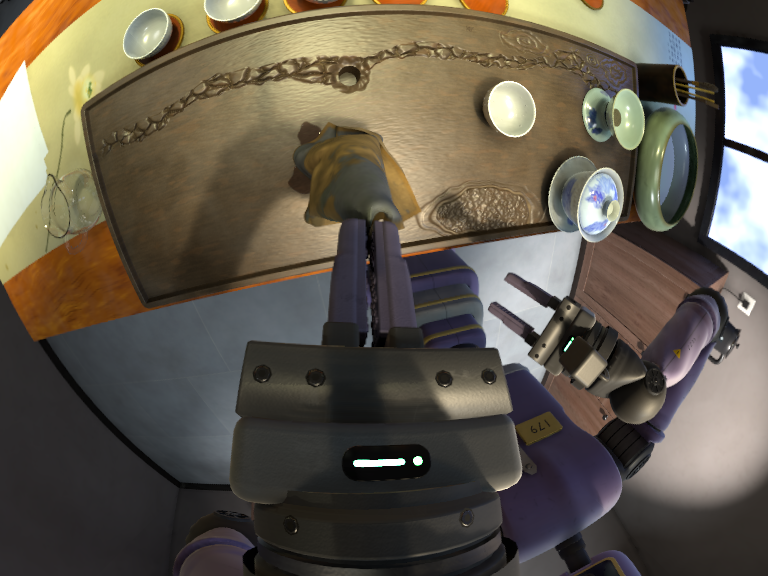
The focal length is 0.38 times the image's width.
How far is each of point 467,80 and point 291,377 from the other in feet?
1.12

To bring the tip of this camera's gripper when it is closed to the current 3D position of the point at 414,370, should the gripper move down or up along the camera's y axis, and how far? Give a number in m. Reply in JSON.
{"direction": "down", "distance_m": 0.045}

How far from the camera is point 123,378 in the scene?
4.044 ft

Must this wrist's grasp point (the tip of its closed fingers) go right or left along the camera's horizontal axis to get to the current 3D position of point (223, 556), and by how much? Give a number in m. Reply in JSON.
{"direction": "left", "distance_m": 0.083}

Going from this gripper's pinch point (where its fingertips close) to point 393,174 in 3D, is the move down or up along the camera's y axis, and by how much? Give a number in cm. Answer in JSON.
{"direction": "up", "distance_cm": 7.9}

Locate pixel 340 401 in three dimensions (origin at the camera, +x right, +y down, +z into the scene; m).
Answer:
(-0.010, 0.026, 0.062)

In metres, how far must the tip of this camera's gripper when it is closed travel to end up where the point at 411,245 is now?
0.22

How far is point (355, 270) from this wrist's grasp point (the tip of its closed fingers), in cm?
3.3

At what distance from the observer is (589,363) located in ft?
0.50

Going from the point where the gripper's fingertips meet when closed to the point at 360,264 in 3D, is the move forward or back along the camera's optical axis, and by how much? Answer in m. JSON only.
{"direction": "back", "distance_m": 0.024}

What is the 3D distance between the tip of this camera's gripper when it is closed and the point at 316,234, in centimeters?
20.9

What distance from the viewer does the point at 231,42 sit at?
0.625 ft

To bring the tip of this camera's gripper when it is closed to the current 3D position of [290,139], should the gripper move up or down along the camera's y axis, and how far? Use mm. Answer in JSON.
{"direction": "up", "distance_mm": 130}

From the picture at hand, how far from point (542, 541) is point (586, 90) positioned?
58.1cm

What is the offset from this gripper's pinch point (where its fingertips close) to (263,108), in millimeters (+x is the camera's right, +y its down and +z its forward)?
(-116, -160, 111)

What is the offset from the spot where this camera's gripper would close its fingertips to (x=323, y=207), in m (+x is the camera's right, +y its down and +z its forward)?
(-0.028, -0.023, 0.036)

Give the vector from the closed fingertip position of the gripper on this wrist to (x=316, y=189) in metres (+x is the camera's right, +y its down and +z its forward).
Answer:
(-0.037, -0.040, 0.051)

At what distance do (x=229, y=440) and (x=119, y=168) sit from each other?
6.690 feet

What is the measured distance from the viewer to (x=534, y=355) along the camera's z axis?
255 millimetres

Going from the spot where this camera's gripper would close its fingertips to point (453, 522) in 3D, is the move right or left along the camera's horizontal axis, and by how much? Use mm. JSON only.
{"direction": "right", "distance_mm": 20}
